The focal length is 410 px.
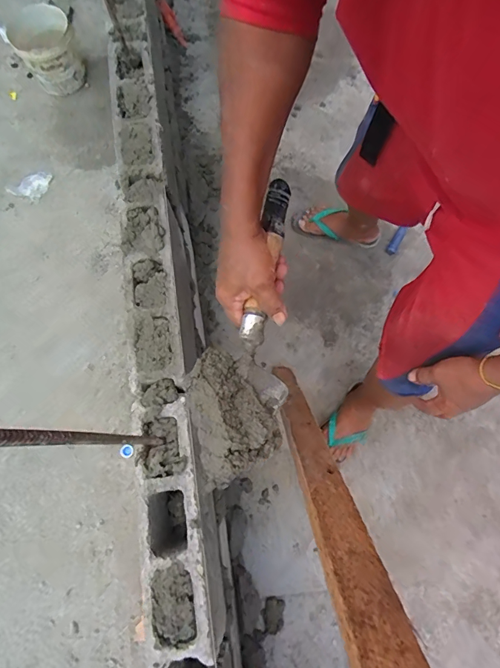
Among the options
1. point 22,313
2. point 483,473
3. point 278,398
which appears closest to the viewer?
point 278,398

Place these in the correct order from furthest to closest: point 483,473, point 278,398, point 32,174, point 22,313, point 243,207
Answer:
point 32,174 > point 22,313 > point 483,473 > point 278,398 > point 243,207

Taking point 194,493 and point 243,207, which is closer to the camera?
point 243,207

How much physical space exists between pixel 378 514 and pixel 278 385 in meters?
0.748

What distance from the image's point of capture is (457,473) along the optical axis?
3.502ft

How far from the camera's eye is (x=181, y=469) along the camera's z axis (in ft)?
2.125

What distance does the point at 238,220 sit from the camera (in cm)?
43.7

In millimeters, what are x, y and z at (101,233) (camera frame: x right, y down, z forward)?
(-476, -322, 1321)

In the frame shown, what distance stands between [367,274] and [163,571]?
92.4 cm

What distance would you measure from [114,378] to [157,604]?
0.701 meters

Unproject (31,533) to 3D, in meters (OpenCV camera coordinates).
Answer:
(-0.567, 0.517, 1.067)

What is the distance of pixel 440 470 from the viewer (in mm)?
1078

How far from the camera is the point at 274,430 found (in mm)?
477

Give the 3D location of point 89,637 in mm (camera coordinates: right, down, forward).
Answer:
(-389, 736, 997)

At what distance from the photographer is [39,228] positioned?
52.22 inches

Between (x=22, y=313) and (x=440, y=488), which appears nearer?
(x=440, y=488)

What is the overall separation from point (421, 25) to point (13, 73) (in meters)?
1.720

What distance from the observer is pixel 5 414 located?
1.142m

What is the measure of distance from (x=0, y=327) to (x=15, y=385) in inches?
7.83

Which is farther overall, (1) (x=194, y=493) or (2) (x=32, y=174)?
(2) (x=32, y=174)

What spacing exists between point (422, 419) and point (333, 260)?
1.682 feet

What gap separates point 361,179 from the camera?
0.751 m

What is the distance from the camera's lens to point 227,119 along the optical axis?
41.0 centimetres
